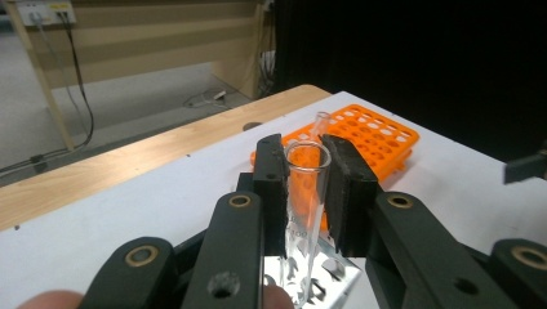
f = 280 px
### how far is it the point at (227,232) to the point at (56,92)
Answer in meters. Digits only.
1.7

### I want the one farther from the camera, the point at (74,124) or the point at (227,232).
point at (74,124)

### Tell me how far into the scene the point at (56,92) sits, measured from the camera. Answer in meters. Digits only.
1.3

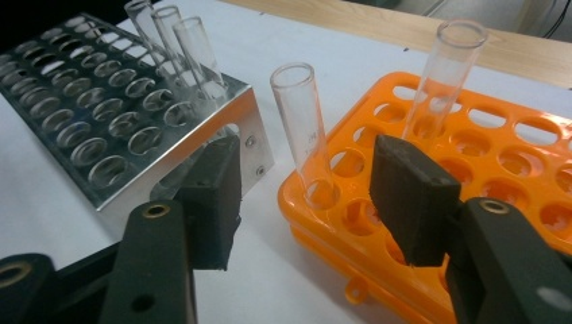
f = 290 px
### how far is it the orange rack at (513,135) to the point at (118,195)
Answer in meters. Digits only.
0.2

### I want the one farther from the camera, the point at (116,107) or the orange rack at (513,135).
point at (116,107)

### Tell me how far into the scene the point at (449,34) sits, measured from the camera. Answer in meters. Digits only.
0.1

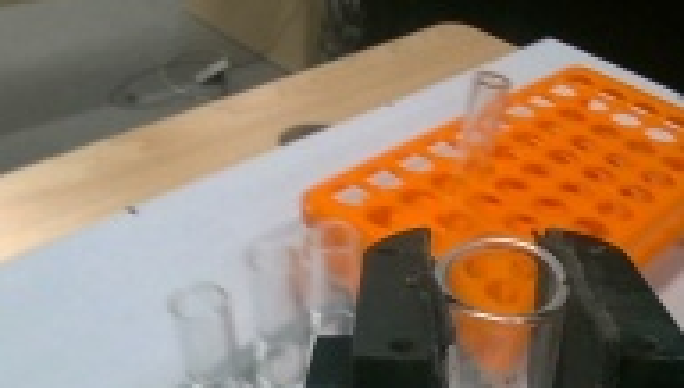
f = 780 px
### how far is it the point at (308,282) to the point at (55,197)
Answer in meters. Digits only.
0.3

### I want the one farther from the camera, the point at (593,318) or the point at (55,197).
point at (55,197)

### Tell me how far into the scene the point at (5,368) sits, measured from the camera. Answer in meters. Digits only.
0.3

